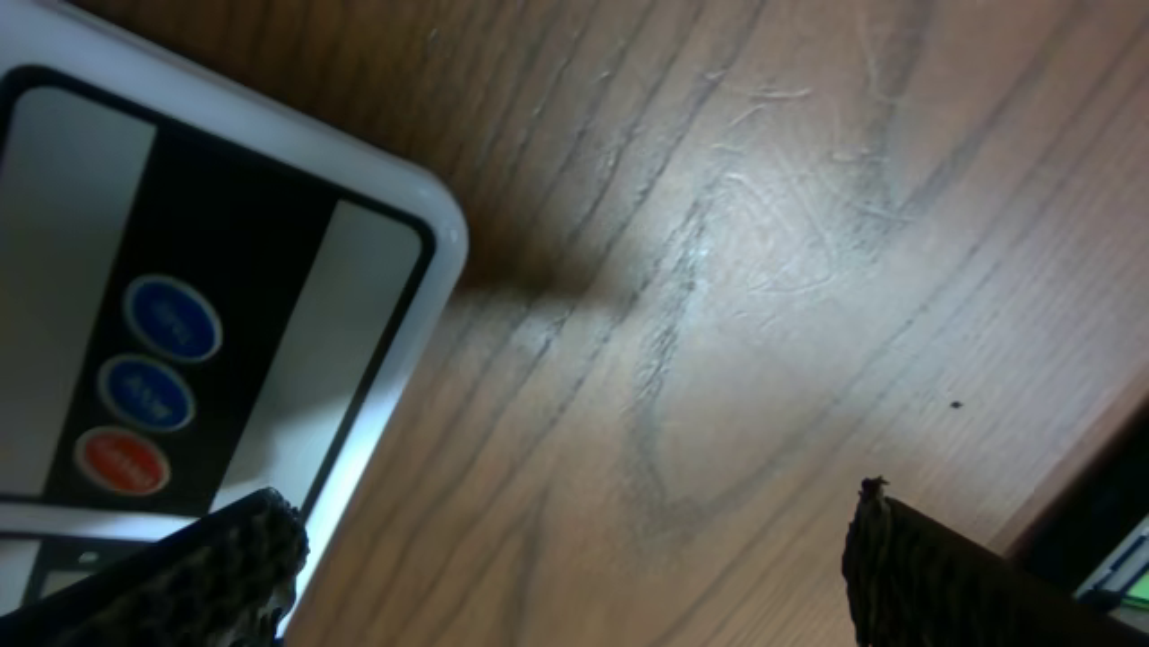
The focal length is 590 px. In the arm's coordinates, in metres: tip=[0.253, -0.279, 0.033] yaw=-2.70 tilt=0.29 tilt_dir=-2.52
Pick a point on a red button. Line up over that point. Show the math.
Red button: at (121, 460)
Spot straight below the gripper: (521, 398)
Gap right in the picture ≈ -0.070 m
Gap up in the picture ≈ 0.010 m, ignoring height (the point only appears below the landing spot because of the viewpoint)
Picture right, in the arm's axes = (cos(yaw), sin(yaw)) = (cos(-2.70), sin(-2.70)) = (-0.904, -0.427)
Picture up, in the arm's axes = (-sin(yaw), cos(yaw)) = (0.427, -0.904)
Move = gap right × picture right + gap up × picture up = -0.070 × (-0.904, -0.427) + 0.010 × (0.427, -0.904) = (0.068, 0.021) m
Goal = tip + move = (0.253, -0.279) + (0.068, 0.021) = (0.321, -0.258) m
Distance to move = √(0.068² + 0.021²) = 0.071 m
Lined up already (within 0.02 m)? 0.071 ≥ 0.02, so no
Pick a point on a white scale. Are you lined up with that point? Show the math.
White scale: at (234, 252)
Spot straight below the gripper: (521, 398)
Gap right in the picture ≈ -0.046 m
Gap up in the picture ≈ 0.044 m
Picture right, in the arm's axes = (cos(yaw), sin(yaw)) = (cos(-2.70), sin(-2.70)) = (-0.904, -0.427)
Picture up, in the arm's axes = (-sin(yaw), cos(yaw)) = (0.427, -0.904)
Move = gap right × picture right + gap up × picture up = -0.046 × (-0.904, -0.427) + 0.044 × (0.427, -0.904) = (0.060, -0.020) m
Goal = tip + move = (0.253, -0.279) + (0.060, -0.020) = (0.313, -0.299) m
Distance to move = √(0.060² + (-0.020)²) = 0.063 m
Lined up (within 0.02 m)? 0.063 ≥ 0.02, so no
